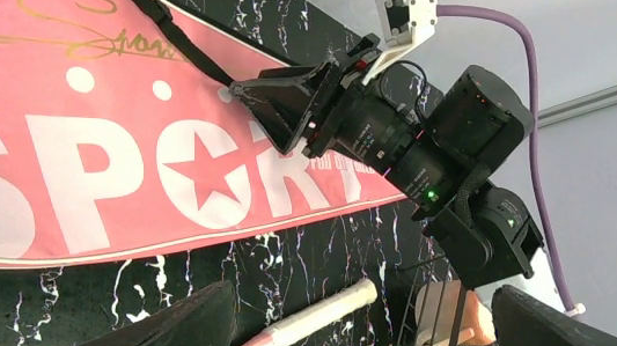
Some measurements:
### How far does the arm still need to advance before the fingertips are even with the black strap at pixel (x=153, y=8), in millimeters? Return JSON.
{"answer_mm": 310}

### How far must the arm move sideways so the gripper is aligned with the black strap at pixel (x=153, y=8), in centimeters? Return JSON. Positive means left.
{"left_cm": 18.3}

